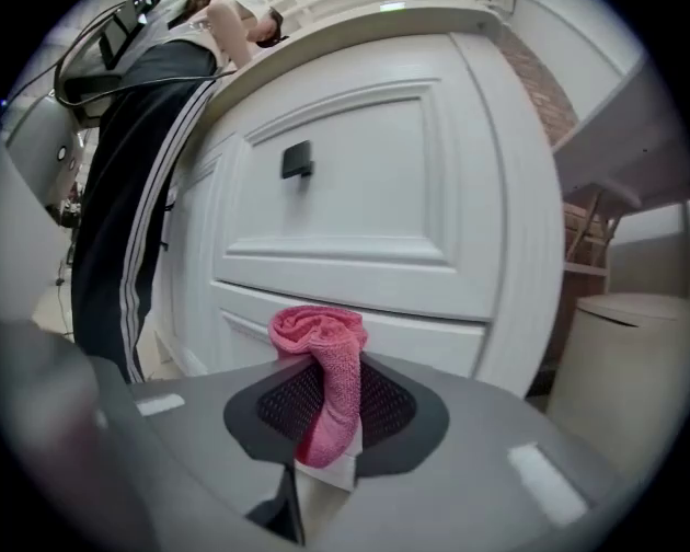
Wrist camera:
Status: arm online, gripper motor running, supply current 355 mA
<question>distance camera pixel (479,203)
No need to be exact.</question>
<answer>84mm</answer>
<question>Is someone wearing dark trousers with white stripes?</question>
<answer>Yes, a person on the left is wearing them.</answer>
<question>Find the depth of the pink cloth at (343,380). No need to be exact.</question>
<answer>86mm</answer>
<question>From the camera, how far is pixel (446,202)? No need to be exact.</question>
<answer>92mm</answer>
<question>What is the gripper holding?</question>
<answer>A pink cloth</answer>
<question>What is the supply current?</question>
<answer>355 mA</answer>
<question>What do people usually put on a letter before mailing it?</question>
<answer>A postage stamp</answer>
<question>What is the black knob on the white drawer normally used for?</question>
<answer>Pulling the drawer open</answer>
